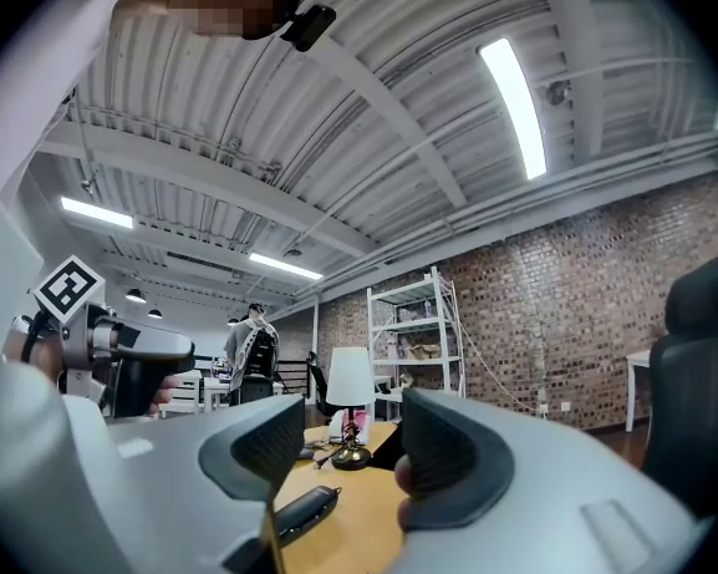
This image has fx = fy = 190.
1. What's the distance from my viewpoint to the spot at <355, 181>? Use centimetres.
Looks like 206.8 centimetres.
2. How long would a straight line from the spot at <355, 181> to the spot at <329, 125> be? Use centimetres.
approx 72.7 centimetres
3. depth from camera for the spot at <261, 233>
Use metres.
Close to 2.788 metres.
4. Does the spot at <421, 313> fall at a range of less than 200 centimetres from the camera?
Nope.
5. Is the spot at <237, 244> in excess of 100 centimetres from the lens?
Yep.
